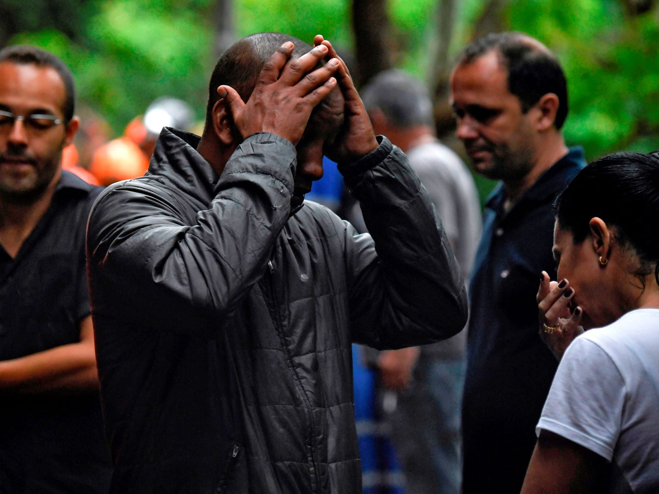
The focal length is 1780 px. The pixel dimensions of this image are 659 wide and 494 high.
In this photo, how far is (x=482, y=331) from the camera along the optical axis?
7300mm

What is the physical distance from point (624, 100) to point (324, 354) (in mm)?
11295

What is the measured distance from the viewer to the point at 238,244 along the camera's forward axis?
4.24 meters

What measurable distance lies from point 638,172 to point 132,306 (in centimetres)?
130

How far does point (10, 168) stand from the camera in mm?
7063

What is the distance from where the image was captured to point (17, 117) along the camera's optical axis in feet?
23.5

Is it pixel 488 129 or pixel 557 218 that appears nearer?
pixel 557 218

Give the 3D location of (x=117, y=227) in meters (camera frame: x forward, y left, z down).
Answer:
(4.36, 0.52, -0.05)

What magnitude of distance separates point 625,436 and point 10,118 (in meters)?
3.83

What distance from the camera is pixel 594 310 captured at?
15.1ft

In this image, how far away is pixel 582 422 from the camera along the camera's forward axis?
4066 millimetres

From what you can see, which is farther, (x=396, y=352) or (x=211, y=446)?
(x=396, y=352)

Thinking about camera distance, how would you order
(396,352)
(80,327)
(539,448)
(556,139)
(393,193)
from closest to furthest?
(539,448) < (393,193) < (80,327) < (556,139) < (396,352)

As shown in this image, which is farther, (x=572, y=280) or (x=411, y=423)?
(x=411, y=423)

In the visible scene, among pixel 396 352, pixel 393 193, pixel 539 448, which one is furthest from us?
pixel 396 352

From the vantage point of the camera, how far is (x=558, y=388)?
417 cm

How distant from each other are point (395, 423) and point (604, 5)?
14032 mm

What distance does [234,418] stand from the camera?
4.46 m

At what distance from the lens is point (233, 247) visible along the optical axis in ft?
13.8

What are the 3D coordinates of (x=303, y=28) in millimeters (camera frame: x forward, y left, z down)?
(34248, 508, -4210)

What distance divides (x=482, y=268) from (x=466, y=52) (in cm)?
109

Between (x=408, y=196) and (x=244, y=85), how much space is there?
61 cm

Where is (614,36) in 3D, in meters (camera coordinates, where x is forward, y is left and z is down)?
(17.16, -2.75, -2.04)
